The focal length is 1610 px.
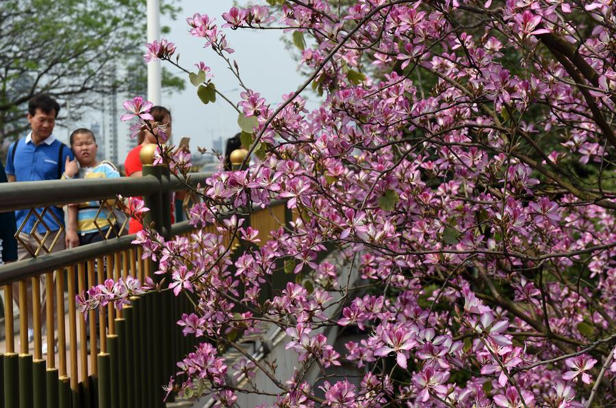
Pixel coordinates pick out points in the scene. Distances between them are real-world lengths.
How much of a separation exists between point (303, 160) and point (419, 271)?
1.33 m

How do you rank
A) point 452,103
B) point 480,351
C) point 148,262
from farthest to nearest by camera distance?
point 148,262, point 452,103, point 480,351

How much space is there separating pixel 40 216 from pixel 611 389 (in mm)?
2465

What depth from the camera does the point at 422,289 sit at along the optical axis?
27.0 ft

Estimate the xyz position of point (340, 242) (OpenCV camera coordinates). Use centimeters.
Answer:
(12, 14, 595)

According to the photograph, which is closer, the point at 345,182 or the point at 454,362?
the point at 454,362

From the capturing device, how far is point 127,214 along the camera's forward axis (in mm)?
6539

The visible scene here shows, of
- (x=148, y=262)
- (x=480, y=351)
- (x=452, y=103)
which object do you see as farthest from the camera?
(x=148, y=262)

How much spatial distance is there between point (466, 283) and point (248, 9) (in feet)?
7.79

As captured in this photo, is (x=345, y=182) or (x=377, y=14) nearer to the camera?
(x=377, y=14)

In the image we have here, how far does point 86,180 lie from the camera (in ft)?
18.9

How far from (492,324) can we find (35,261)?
1479 mm

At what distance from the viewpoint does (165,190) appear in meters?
7.71

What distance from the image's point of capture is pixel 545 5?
4.66 m

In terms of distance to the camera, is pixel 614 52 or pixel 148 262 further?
pixel 148 262

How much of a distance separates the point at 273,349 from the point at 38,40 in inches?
1476

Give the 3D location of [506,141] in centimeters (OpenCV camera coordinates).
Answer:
(86, -27, 695)

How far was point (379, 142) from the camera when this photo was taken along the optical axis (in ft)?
20.5

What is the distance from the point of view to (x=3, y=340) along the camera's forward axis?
651cm

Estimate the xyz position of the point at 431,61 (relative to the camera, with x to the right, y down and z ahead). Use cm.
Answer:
(63, -73, 821)

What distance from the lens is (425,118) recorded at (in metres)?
6.81

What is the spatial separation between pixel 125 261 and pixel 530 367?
111 inches

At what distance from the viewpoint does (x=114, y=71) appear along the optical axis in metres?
50.9
